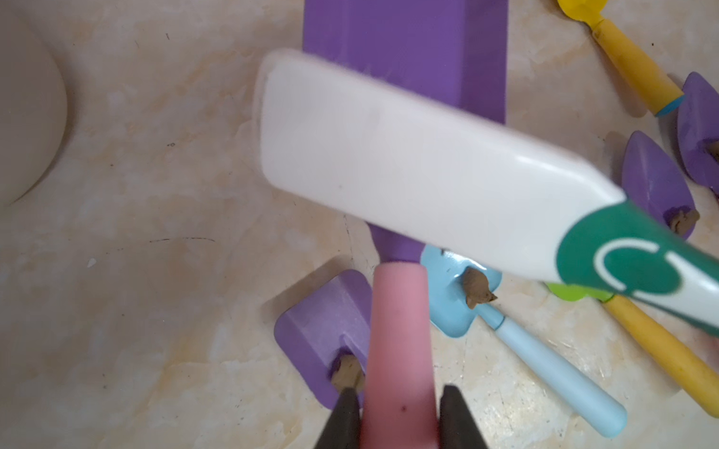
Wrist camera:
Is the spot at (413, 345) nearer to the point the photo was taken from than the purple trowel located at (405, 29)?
Yes.
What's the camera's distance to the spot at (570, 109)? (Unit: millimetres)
284
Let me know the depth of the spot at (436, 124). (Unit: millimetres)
70
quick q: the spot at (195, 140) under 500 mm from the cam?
Yes.
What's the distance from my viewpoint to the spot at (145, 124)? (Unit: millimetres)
286
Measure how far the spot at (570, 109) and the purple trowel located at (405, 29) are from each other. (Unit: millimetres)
249
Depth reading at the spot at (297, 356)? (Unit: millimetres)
232
